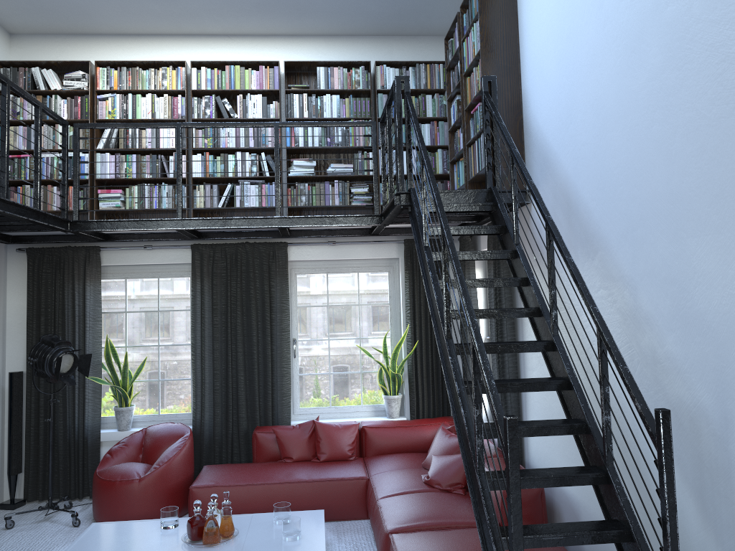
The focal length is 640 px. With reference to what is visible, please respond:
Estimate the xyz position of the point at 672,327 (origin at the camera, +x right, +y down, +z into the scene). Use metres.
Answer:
(1.31, 0.33, 2.73)

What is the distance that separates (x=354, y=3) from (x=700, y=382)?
4.61m

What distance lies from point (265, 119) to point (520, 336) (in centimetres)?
320

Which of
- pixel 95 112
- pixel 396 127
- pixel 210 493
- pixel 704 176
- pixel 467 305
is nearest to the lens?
pixel 704 176

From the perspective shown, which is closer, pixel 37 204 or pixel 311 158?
pixel 37 204

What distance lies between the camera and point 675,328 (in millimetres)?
2709

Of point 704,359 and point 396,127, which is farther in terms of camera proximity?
point 396,127

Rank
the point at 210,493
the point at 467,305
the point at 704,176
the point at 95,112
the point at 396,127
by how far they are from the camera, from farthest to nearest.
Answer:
the point at 95,112, the point at 210,493, the point at 396,127, the point at 467,305, the point at 704,176

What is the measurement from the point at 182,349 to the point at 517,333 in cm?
337

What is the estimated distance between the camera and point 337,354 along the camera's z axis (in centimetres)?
647

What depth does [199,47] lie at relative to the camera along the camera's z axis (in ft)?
21.2

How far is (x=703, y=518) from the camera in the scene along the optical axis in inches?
100

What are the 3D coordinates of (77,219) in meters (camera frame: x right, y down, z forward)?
(-2.43, -0.26, 5.32)

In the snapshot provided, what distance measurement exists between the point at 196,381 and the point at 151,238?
4.79 ft

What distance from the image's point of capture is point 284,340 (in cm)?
620

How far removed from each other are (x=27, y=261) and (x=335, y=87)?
341cm

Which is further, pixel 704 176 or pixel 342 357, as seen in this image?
pixel 342 357

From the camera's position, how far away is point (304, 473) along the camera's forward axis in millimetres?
5288

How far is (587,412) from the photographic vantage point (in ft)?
9.62

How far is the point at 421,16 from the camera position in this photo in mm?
6198

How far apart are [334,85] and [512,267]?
3.13m

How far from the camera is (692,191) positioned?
101 inches

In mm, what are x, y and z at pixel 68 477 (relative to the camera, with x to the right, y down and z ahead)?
(-2801, 2132, 5960)
